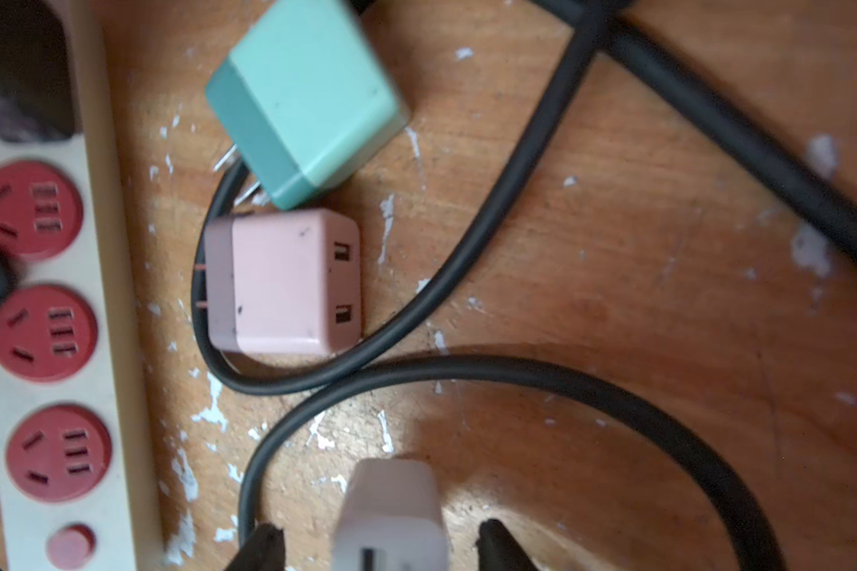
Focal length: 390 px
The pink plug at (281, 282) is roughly 2.0 inches across.
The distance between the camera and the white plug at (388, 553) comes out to 3.3 inches.
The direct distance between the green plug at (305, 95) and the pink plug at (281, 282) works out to 1.9 inches.
